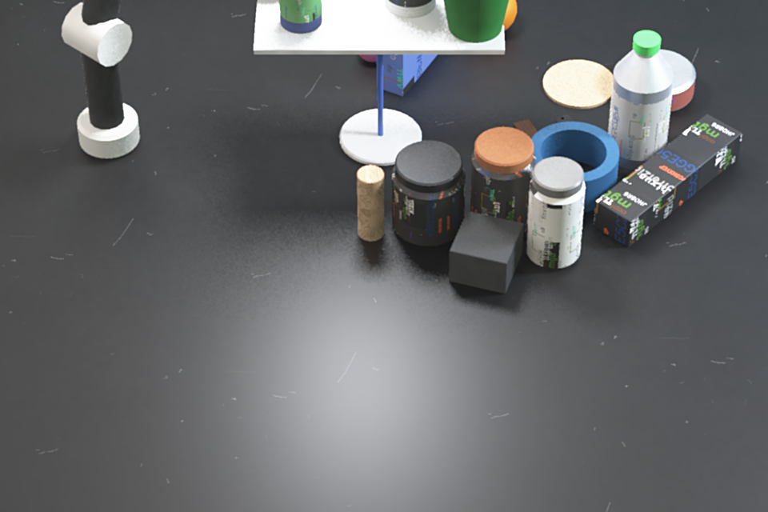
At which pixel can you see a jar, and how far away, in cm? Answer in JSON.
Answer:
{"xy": [502, 174], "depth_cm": 240.6}

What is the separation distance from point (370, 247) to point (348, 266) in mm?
38

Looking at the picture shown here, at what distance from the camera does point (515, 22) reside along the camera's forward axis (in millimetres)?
2768

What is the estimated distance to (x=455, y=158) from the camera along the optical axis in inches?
96.09

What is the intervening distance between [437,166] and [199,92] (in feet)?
1.263

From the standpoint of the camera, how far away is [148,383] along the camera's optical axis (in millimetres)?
2331

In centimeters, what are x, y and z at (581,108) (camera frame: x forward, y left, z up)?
(264.7, -23.6, 17.7)

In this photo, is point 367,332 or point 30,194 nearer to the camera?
point 367,332

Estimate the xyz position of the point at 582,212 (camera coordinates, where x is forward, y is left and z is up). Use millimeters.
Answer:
(2415, -217, 48)

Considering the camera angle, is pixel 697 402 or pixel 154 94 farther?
pixel 154 94

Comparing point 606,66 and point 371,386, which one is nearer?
point 371,386

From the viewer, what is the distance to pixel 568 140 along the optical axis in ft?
8.395

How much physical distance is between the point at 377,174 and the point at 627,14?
0.514 metres

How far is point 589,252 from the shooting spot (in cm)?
247.0

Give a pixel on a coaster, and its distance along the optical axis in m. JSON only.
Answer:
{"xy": [578, 84], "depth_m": 2.674}

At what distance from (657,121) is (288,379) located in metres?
0.535

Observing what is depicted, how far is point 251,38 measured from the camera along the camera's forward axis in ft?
9.011

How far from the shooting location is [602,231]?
249.5 centimetres

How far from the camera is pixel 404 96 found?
104.95 inches
